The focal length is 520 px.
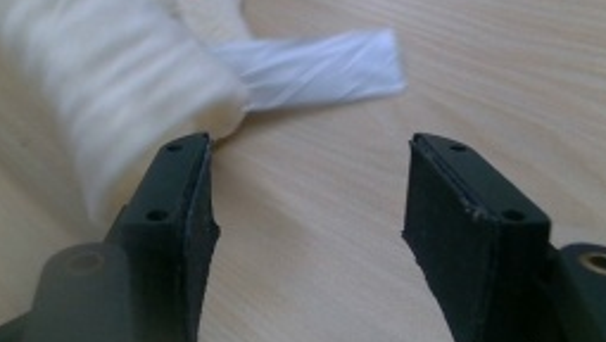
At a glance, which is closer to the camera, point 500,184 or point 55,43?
point 500,184

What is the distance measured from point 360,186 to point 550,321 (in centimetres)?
11.4

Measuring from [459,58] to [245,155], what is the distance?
96 mm

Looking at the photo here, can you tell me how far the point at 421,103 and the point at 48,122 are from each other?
0.538ft

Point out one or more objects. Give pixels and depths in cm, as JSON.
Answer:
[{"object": "white tag", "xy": [314, 70], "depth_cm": 22.0}]

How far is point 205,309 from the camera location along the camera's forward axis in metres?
0.16

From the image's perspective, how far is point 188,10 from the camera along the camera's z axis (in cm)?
25.5

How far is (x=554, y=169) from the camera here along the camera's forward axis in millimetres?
176

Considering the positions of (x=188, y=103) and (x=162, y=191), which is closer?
(x=162, y=191)

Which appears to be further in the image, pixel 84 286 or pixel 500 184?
pixel 500 184

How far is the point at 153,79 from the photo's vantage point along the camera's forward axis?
0.584 feet

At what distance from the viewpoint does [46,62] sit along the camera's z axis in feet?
0.58

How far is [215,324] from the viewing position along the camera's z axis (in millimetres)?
161

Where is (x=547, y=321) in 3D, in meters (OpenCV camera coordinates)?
(0.032, 0.020, 0.071)

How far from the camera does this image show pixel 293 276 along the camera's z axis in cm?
16.7

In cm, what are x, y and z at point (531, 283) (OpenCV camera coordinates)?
(3.1, 1.5, 7.4)

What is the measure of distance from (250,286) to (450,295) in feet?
0.30

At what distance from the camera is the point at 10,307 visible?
174 millimetres
